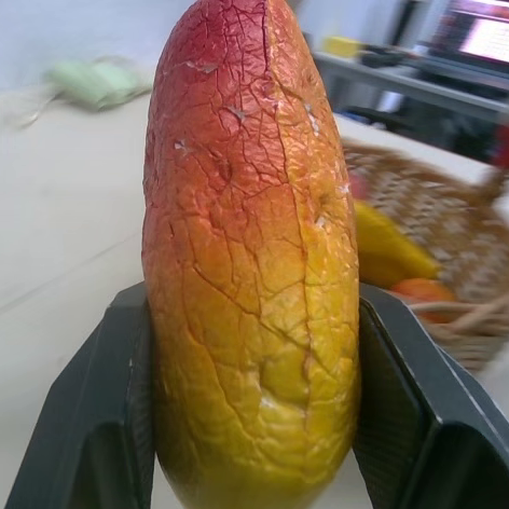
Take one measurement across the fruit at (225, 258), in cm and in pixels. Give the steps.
Real size ≈ 3.7 cm
Edge pixels: (142, 259), (357, 257)
Size in pixels = √((357 − 142)² + (259 − 257)²) = 215 px
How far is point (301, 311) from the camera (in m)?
0.062
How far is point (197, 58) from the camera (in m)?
0.083
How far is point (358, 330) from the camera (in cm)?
7.1
